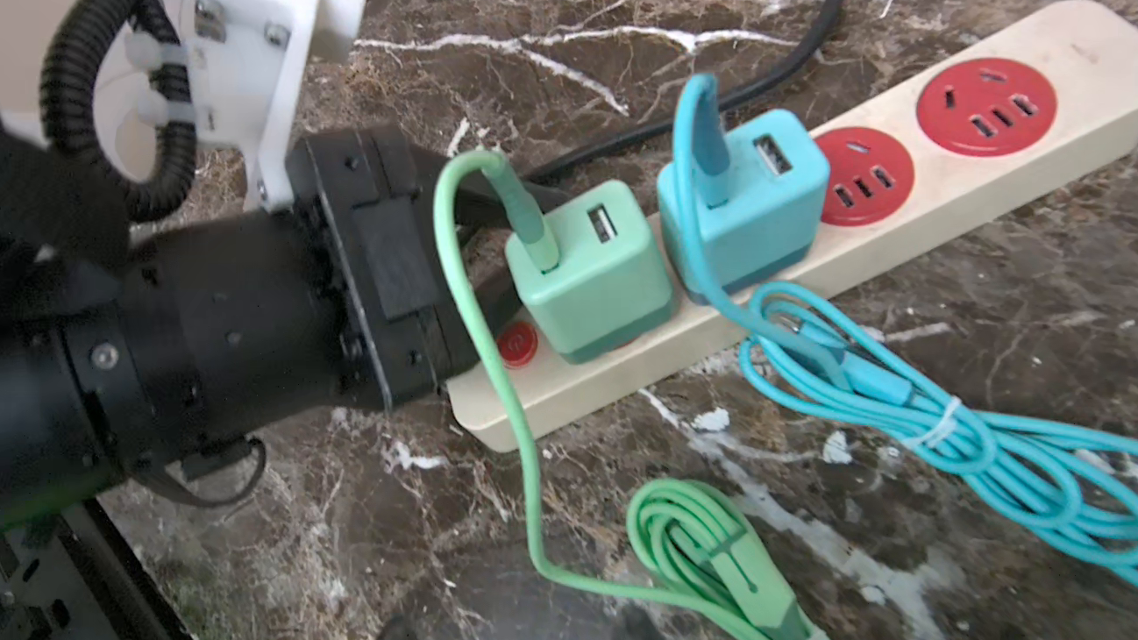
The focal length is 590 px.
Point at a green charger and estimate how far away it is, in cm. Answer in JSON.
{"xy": [593, 276], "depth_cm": 16.7}
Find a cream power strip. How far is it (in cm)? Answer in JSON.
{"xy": [951, 177], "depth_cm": 18.5}
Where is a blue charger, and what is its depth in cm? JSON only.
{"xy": [749, 213], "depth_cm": 15.6}
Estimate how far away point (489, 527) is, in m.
0.222
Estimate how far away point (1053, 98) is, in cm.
18.4
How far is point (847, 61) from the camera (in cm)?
25.0
